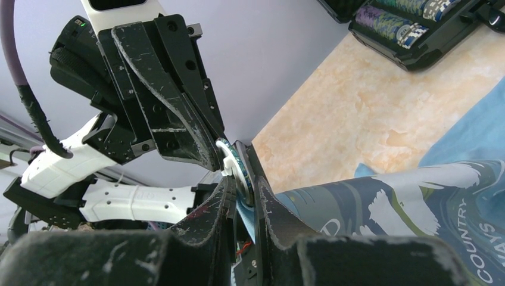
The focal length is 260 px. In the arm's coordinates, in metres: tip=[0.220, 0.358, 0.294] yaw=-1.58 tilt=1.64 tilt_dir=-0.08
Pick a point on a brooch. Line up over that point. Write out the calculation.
Brooch: pixel (239, 169)
Going straight down, the gripper lands at: (245, 180)
Offset right in the picture ~ 0.005 m (measured in the arm's xy plane; from this camera angle, the point appears left of the landing spot)
Offset up in the picture ~ -0.001 m
Picture right, in the arm's axes = (cos(yaw), sin(yaw)) = (cos(-1.58), sin(-1.58)) = (-0.009, -1.000)
Picture up, in the arm's axes = (-sin(yaw), cos(yaw)) = (1.000, -0.009)
Move = offset right * picture right + offset up * picture up = 0.005 * (-0.009, -1.000) + (-0.001) * (1.000, -0.009) = (-0.001, -0.005) m
Target = tip + move = (0.220, 0.358) + (-0.001, -0.005) = (0.219, 0.353) m
Length of the move = sqrt((-0.001)**2 + (-0.005)**2) = 0.005 m
Lined up before the move (within 0.02 m)? 0.005 < 0.02, so yes
